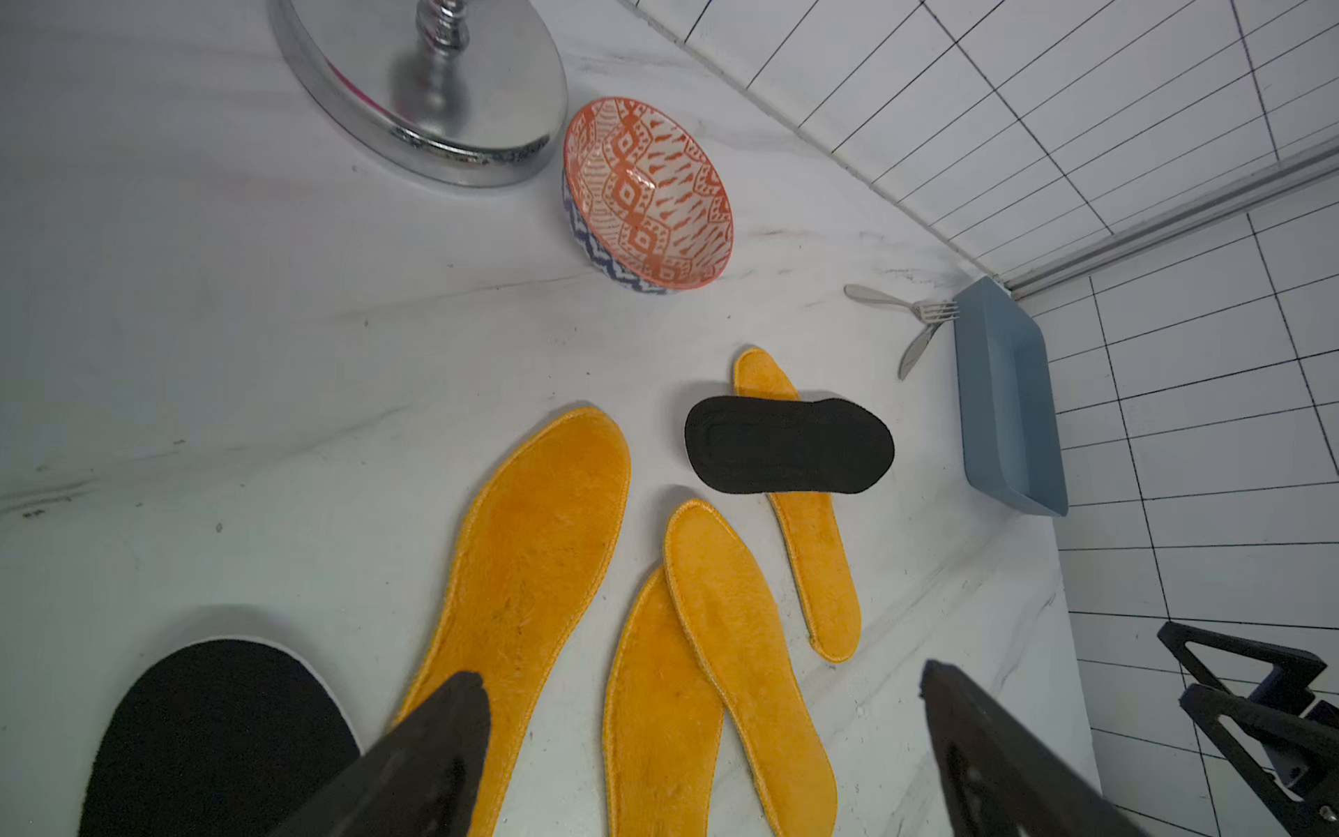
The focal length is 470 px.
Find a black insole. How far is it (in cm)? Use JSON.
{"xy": [764, 446], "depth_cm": 35.3}
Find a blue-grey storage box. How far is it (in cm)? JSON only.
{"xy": [992, 451], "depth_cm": 53.1}
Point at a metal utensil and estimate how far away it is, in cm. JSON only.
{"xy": [932, 309], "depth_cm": 58.6}
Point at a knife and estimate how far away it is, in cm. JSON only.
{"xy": [913, 353], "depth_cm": 54.3}
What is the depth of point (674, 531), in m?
0.289
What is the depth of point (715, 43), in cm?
42.5
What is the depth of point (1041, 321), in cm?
75.8
